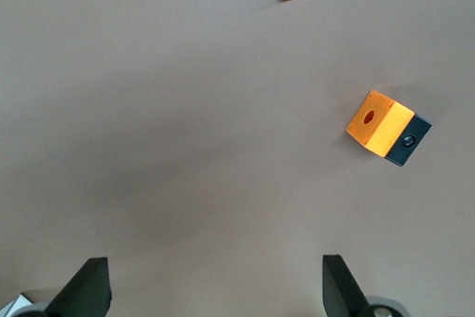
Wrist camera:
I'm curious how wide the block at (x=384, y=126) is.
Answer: Approximately 3.6 in
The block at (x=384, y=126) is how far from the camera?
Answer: Approximately 18.6 in
